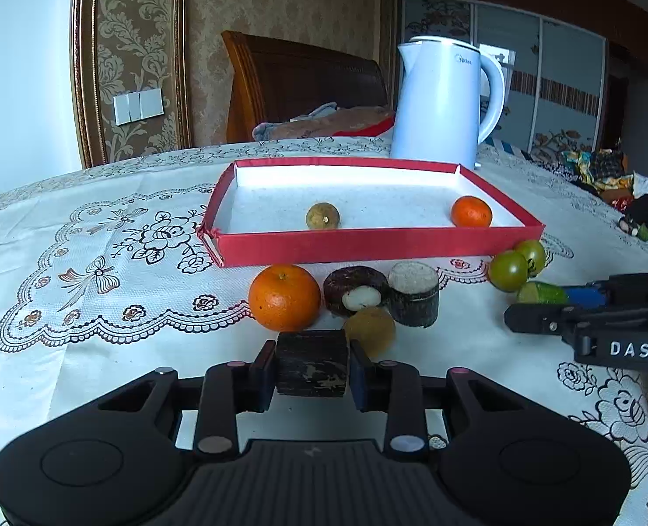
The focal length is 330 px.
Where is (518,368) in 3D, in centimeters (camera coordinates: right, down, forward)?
(12.2, 6.5, 17.1)

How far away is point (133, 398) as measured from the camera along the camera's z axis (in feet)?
0.253

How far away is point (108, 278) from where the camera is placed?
0.737 feet

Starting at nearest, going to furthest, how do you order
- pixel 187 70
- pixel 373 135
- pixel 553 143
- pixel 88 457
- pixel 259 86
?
pixel 88 457 < pixel 187 70 < pixel 259 86 < pixel 373 135 < pixel 553 143

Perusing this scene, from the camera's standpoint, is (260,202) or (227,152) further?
(227,152)

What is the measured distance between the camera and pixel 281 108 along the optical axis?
4.228 feet

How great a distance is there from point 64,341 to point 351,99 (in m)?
2.078

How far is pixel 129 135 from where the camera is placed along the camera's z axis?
79.4 centimetres

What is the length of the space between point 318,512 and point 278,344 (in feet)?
0.308

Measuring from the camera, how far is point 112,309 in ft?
0.647

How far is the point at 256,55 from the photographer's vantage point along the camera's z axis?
1.111m

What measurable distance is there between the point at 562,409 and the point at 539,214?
350 millimetres

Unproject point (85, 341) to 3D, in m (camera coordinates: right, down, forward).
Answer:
(-0.156, 0.051, 0.169)

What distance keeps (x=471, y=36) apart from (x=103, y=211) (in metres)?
3.792

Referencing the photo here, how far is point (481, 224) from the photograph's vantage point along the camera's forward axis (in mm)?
304

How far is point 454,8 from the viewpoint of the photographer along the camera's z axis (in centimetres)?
253.8

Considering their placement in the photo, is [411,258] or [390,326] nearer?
[390,326]

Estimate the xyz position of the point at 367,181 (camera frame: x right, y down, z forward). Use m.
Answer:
(0.057, -0.107, 0.416)

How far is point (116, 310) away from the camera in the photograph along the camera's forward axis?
196mm

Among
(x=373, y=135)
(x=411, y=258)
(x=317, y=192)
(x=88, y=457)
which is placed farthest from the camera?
(x=373, y=135)

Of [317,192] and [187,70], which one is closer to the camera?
[317,192]

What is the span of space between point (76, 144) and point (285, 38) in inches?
45.76

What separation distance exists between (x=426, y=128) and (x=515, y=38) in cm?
345.2
